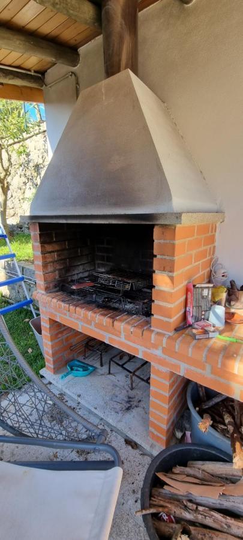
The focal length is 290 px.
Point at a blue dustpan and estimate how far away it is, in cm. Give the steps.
Position in the image: (78, 369)
Edge pixels: (62, 373), (95, 367)
Size in the image = sqrt((95 - 62)^2 + (373 - 367)^2) = 34 px
Real size ≈ 25.2 cm
Distance from the camera = focal length * real size / size in the image = 290 * 25.2 / 34 = 214.9 cm
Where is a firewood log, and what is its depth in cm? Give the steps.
Position in the image: (197, 474)
Edge pixels: (173, 467), (223, 482)
Size in the image = sqrt((223 - 173)^2 + (482 - 467)^2) = 52 px
Real size ≈ 24.6 cm
Distance from the camera = focal length * real size / size in the image = 290 * 24.6 / 52 = 137.2 cm
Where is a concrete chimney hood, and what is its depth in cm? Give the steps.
Position in the image: (120, 161)
Edge pixels: (47, 170), (191, 155)
Size in the image = sqrt((191 - 47)^2 + (170 - 155)^2) = 145 px
Real size ≈ 80.7 cm
Distance from the camera = focal length * real size / size in the image = 290 * 80.7 / 145 = 161.4 cm
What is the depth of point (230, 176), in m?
1.691
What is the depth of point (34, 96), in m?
2.818
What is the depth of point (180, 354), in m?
1.395
